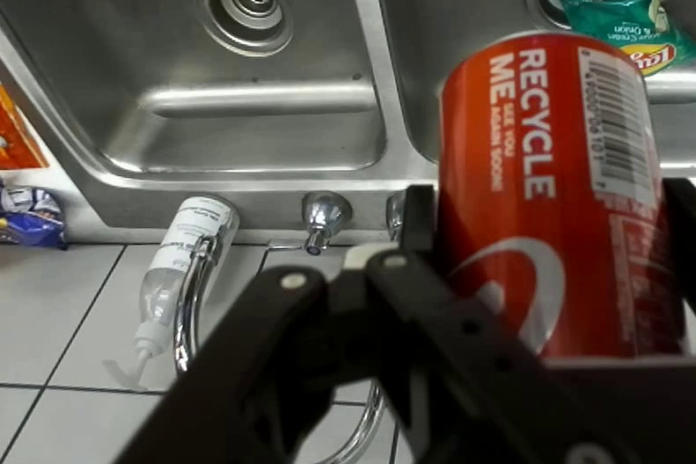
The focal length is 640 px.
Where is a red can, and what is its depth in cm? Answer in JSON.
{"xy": [553, 230], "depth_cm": 13.2}
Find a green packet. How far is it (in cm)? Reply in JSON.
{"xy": [624, 20], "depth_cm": 62.9}
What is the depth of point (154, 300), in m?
0.675
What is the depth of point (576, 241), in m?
0.131
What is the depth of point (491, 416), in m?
0.076
